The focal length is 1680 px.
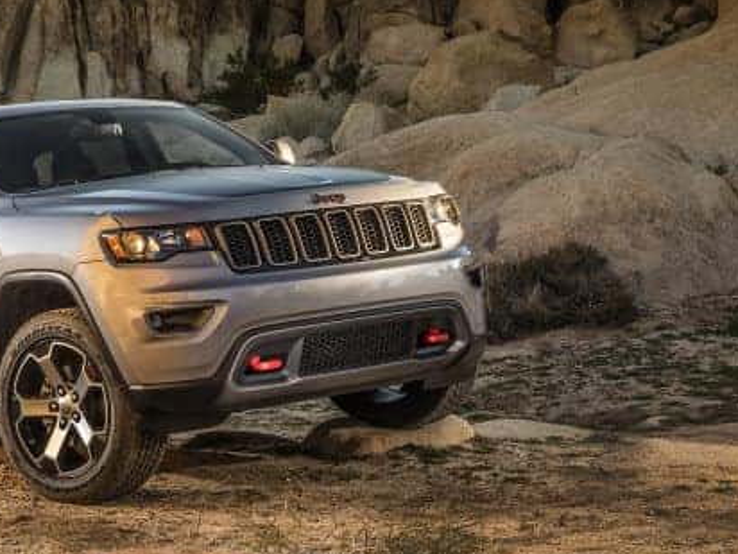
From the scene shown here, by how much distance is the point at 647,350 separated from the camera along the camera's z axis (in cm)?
1206

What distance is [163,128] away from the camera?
8.41 metres

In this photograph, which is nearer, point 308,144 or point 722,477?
point 722,477

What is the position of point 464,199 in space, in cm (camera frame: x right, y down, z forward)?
(88, -71, 1563)

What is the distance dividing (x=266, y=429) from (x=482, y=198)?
646 cm

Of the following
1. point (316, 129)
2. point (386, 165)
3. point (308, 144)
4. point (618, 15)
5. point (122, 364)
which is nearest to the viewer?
point (122, 364)

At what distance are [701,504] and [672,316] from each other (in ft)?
20.8

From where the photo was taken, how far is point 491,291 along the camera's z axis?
44.6 feet

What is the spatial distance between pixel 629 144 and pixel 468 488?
8478 millimetres

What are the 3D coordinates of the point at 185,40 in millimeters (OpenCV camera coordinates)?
(-6393, -8246, 58377)

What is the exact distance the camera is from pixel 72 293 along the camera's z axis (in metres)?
6.88

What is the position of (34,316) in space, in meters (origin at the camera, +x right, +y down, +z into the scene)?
(-1.44, 0.17, 7.18)

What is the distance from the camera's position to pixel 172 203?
6.83 m

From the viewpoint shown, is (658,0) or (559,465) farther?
(658,0)

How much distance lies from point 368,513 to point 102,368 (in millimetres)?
1227

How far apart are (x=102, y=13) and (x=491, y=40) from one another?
27093mm

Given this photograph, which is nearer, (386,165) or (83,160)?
(83,160)

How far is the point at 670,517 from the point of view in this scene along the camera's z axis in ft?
21.6

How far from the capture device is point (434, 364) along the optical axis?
7388mm

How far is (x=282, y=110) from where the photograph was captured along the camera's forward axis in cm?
3348

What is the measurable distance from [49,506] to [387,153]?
1028 centimetres

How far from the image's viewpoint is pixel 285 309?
6.78m

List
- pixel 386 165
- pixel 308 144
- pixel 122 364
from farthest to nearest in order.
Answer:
pixel 308 144 → pixel 386 165 → pixel 122 364
